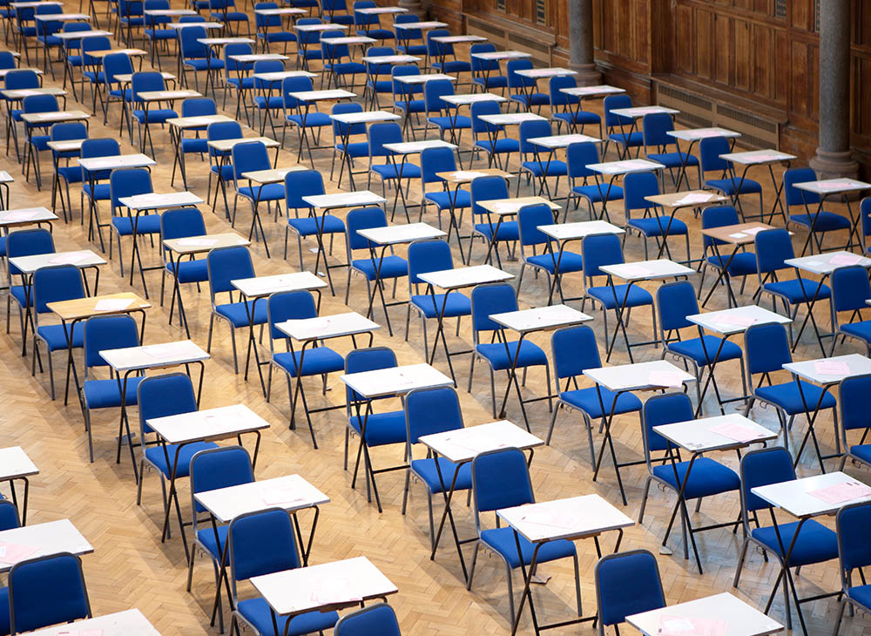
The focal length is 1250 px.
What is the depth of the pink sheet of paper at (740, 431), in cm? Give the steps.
Opposite edges: (710, 428), (764, 436)
True span ≈ 31.4 cm
Span in pixels = sqrt((764 - 710)^2 + (436 - 428)^2) = 55 px
Distance = focal length * true span / span in pixels = 1250 * 31.4 / 55 = 713.6 cm
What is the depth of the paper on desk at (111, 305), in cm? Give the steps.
Opposite edges: (93, 309), (134, 299)
True span ≈ 30.8 cm
Span in pixels = sqrt((134 - 93)^2 + (309 - 299)^2) = 42 px
Distance = focal length * true span / span in pixels = 1250 * 30.8 / 42 = 916.7 cm
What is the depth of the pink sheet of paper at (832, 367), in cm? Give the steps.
Opposite edges: (814, 366), (849, 368)
True span ≈ 22.5 cm
Span in pixels = sqrt((849 - 814)^2 + (368 - 366)^2) = 35 px
Distance = focal length * true span / span in pixels = 1250 * 22.5 / 35 = 803.6 cm
